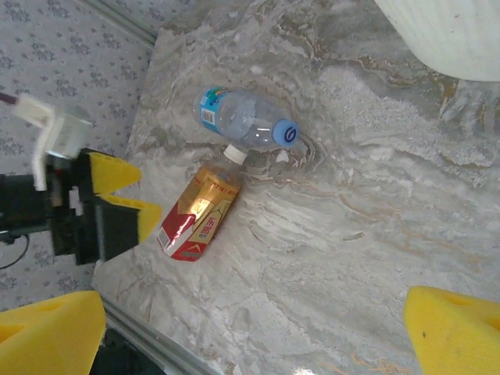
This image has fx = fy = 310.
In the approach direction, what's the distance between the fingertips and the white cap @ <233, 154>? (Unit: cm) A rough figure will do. About 33 cm.
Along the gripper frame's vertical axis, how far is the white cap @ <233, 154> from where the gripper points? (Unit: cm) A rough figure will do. Down: 7 cm.
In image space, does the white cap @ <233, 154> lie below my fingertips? Nope.
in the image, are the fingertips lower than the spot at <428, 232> Yep.
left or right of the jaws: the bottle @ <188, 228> Left.
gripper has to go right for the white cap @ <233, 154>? Nope.
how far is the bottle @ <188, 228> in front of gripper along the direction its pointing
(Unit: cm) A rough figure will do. About 29 cm.
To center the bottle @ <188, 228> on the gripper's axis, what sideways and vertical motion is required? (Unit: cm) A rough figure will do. Left: 9 cm and down: 16 cm.
